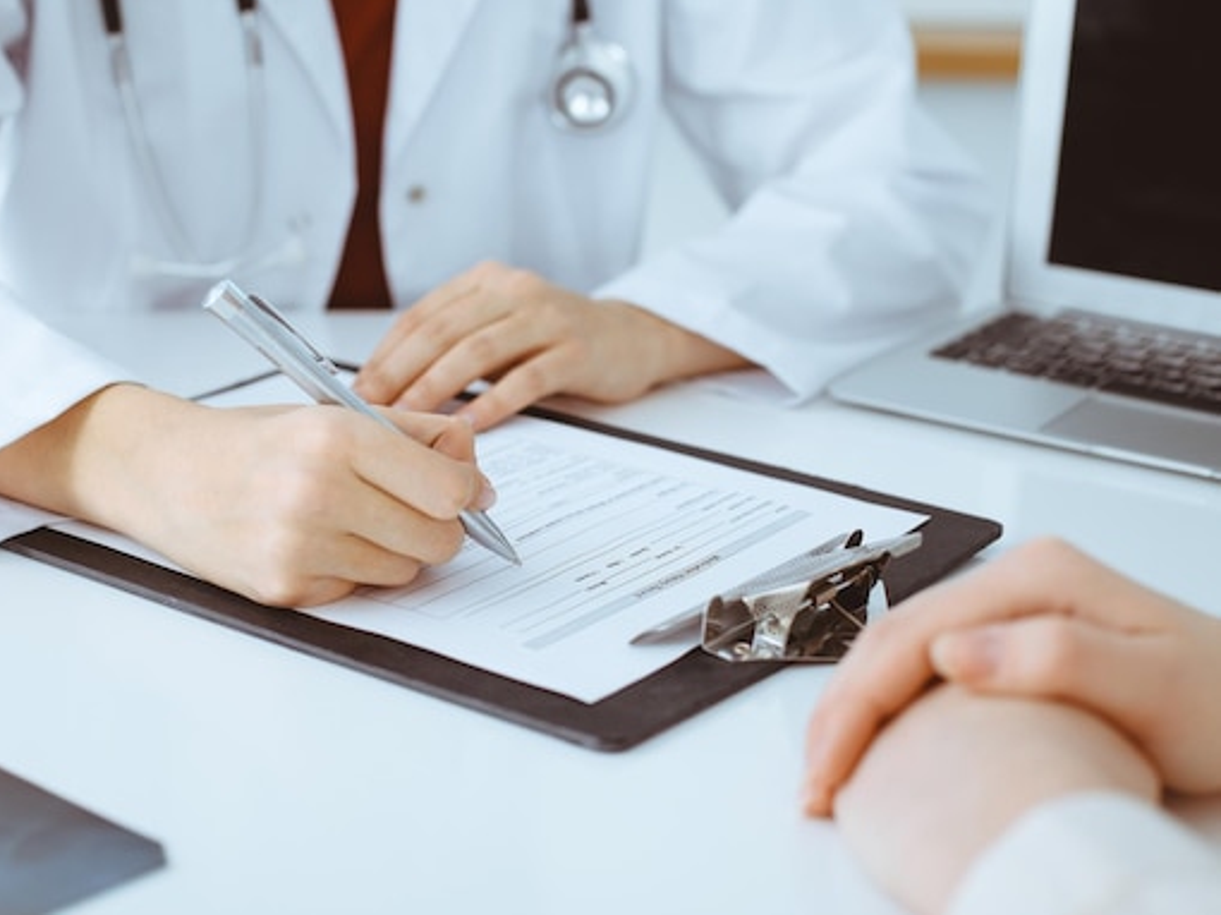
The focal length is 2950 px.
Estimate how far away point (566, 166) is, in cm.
136.6
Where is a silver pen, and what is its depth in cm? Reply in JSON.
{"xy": [322, 379], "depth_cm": 96.2}
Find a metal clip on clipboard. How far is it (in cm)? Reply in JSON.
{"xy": [793, 604], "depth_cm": 88.7}
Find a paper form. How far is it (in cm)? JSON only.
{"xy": [594, 552], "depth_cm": 94.8}
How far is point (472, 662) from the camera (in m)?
0.869
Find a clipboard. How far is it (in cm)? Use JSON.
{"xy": [491, 688], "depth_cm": 85.2}
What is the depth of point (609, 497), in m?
1.001
